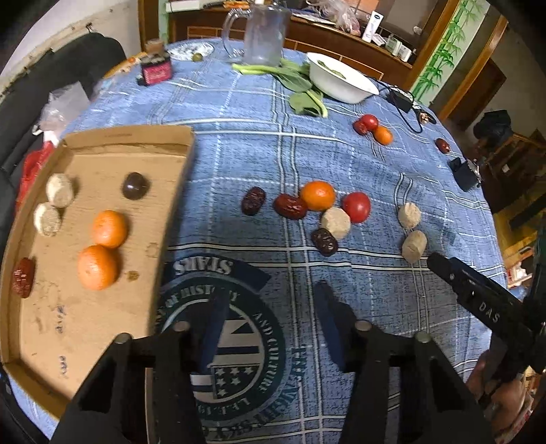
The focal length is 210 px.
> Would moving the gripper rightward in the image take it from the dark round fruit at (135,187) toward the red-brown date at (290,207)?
yes
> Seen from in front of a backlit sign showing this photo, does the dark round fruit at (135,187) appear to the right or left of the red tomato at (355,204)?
left
